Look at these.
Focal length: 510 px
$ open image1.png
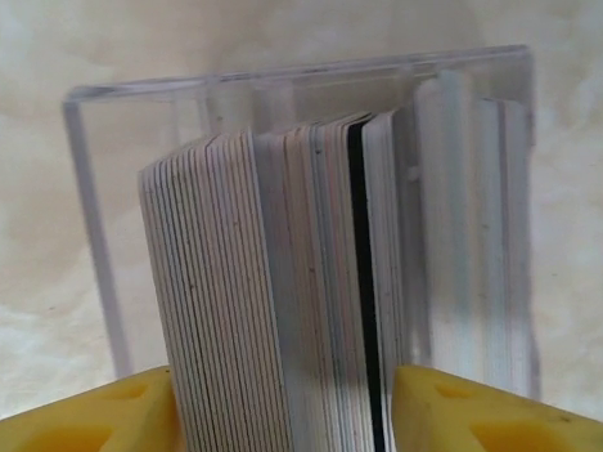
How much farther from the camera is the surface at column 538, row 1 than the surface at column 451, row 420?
Subtracting the depth of the surface at column 451, row 420 from that of the surface at column 538, row 1 gives 9.0 cm.

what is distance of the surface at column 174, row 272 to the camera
The surface at column 174, row 272 appears at a camera distance of 8.2 cm.

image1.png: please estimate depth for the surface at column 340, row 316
The range from the camera to the surface at column 340, row 316 is 9.4 cm.

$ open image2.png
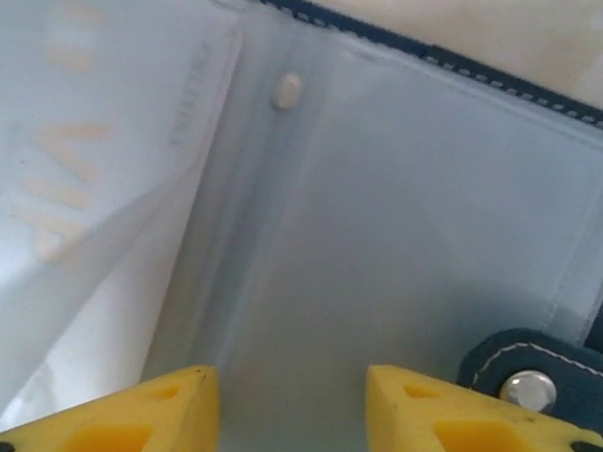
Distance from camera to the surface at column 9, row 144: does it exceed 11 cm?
no

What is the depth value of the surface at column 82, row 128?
Seen from the camera, the surface at column 82, row 128 lies at a depth of 8.8 cm.

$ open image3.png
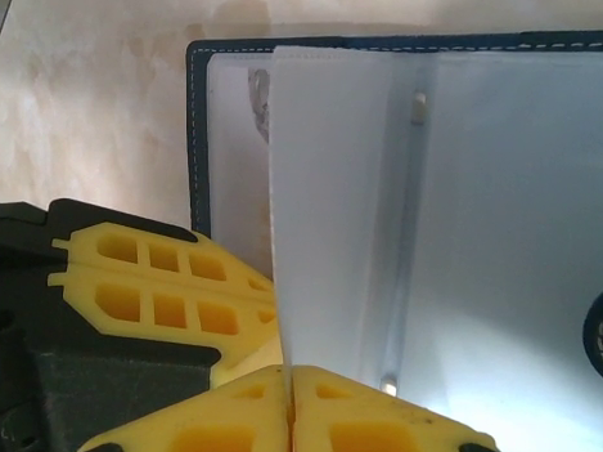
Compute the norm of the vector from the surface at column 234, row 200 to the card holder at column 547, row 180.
The Euclidean distance from the surface at column 234, row 200 to the card holder at column 547, row 180 measures 9.7 cm.

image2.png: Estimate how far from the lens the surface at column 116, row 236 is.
The depth of the surface at column 116, row 236 is 9.2 cm.

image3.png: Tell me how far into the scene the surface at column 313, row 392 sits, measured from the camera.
The range from the camera to the surface at column 313, row 392 is 8.0 cm.

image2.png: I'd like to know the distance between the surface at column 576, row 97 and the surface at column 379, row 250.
The 3D distance between the surface at column 576, row 97 and the surface at column 379, row 250 comes to 4.7 cm.

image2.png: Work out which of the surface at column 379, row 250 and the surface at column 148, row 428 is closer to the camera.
The nearer to the camera, of the surface at column 379, row 250 and the surface at column 148, row 428, is the surface at column 148, row 428.

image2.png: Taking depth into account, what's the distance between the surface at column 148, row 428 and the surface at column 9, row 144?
The straight-line distance between the surface at column 148, row 428 and the surface at column 9, row 144 is 5.6 cm.

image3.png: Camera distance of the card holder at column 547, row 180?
Seen from the camera, the card holder at column 547, row 180 lies at a depth of 10.5 cm.

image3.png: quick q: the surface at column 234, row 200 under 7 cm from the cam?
no

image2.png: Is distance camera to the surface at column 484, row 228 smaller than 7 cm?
no

